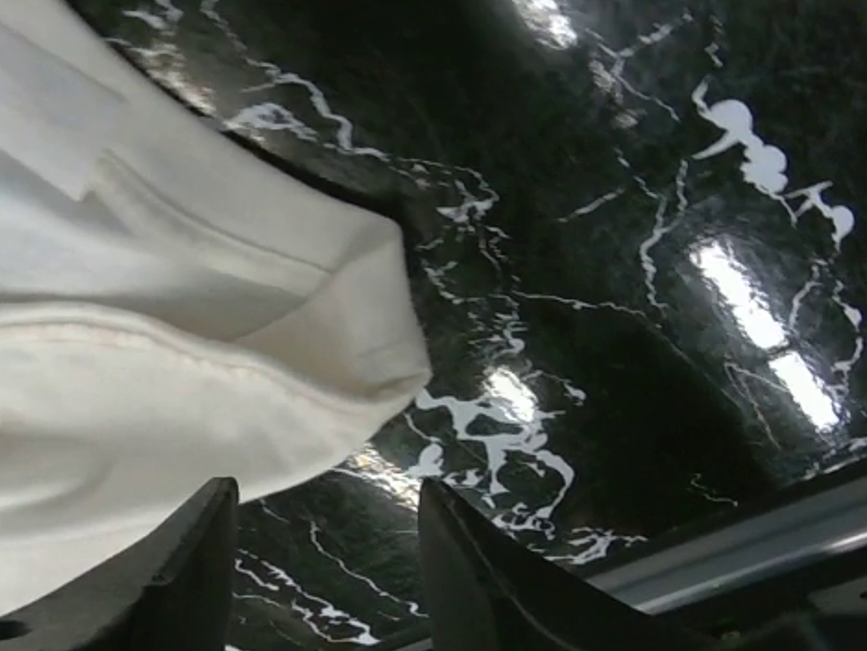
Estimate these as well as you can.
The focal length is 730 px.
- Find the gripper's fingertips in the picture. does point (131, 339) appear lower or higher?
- higher
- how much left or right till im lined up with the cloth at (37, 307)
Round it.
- left 0.08 m
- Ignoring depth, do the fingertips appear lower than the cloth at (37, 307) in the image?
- yes
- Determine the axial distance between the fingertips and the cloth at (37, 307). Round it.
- around 0.07 m
